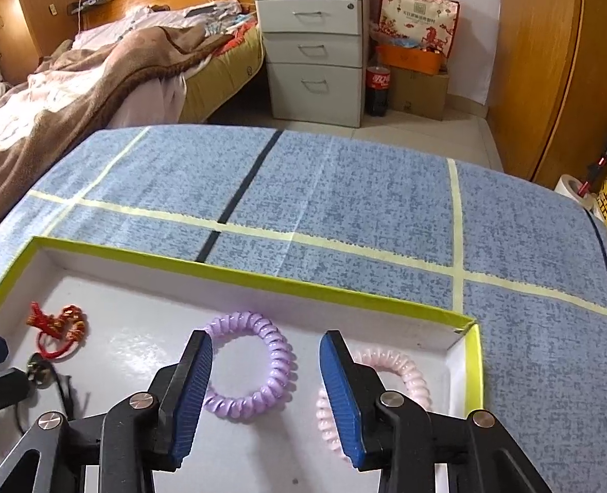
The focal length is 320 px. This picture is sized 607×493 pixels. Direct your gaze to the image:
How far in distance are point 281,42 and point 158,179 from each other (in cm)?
106.7

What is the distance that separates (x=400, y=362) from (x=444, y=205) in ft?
0.406

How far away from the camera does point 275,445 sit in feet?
0.385

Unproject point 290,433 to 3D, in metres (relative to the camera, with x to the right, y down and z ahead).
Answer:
(-0.004, 0.081, 0.121)

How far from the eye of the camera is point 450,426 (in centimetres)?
7.1

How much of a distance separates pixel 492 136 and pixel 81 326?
1.624 meters

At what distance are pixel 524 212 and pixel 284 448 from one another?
235 mm

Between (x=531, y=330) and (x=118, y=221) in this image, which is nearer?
(x=531, y=330)

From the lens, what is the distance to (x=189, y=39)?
0.942m

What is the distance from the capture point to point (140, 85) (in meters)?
0.601

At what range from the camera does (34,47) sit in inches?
45.33

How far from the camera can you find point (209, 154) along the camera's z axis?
0.852 ft

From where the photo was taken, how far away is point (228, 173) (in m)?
0.242

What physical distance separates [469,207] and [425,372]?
13.0 centimetres

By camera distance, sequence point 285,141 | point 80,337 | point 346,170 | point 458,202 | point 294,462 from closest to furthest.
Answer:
point 294,462
point 80,337
point 458,202
point 346,170
point 285,141

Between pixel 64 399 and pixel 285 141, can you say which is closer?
pixel 64 399

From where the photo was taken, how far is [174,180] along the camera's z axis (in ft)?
0.793

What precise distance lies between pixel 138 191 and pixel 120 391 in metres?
0.168

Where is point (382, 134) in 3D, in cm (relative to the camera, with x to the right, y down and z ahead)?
(33.2, -45.8, 122.2)

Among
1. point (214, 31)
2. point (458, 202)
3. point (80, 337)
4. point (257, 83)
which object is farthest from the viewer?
point (257, 83)

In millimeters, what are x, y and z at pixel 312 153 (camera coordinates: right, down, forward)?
(8, -76, 252)

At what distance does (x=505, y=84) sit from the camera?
3.234 ft

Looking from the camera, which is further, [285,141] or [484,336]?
[285,141]
